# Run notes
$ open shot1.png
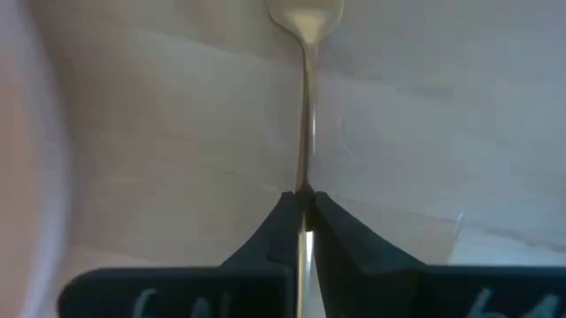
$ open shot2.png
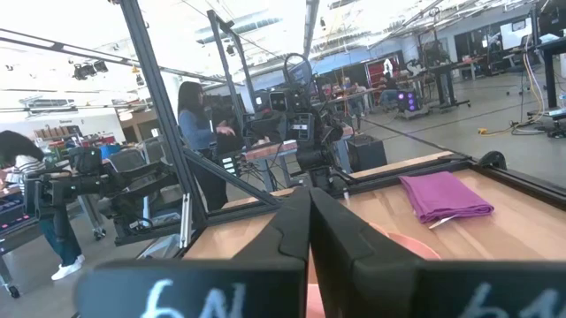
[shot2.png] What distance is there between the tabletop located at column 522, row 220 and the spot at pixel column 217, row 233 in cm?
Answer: 64.4
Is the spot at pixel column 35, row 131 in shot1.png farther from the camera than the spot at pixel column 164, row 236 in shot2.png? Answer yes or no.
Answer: no
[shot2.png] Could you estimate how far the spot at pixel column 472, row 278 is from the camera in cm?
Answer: 3.4
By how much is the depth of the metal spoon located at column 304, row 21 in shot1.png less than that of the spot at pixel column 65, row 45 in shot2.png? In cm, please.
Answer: 383.4
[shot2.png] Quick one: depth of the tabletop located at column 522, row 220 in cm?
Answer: 45.0
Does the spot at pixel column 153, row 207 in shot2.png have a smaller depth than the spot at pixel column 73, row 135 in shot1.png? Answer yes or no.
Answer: no
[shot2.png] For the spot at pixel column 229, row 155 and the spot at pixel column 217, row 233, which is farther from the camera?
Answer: spot at pixel column 229, row 155
